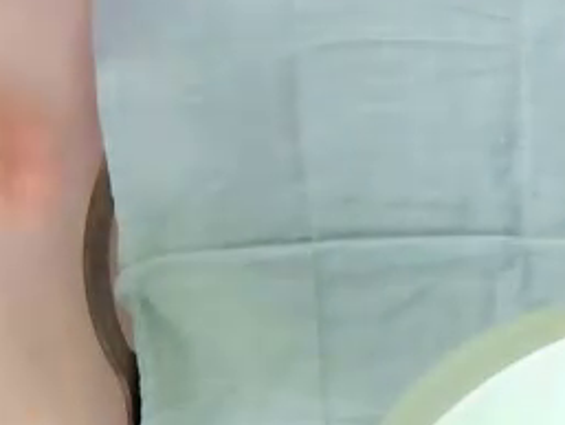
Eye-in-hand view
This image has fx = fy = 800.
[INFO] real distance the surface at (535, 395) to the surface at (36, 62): 32.8 cm.
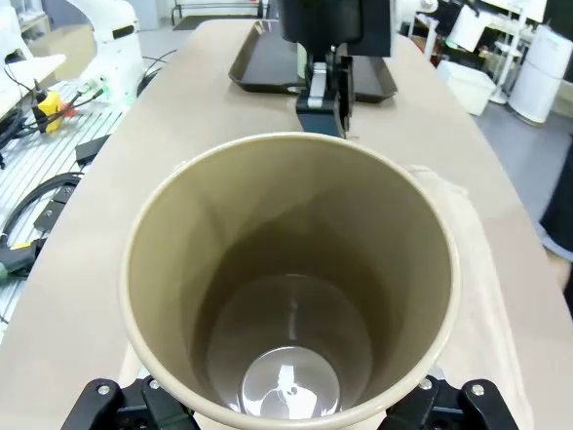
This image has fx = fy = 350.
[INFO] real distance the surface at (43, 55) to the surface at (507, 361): 308.8 cm.
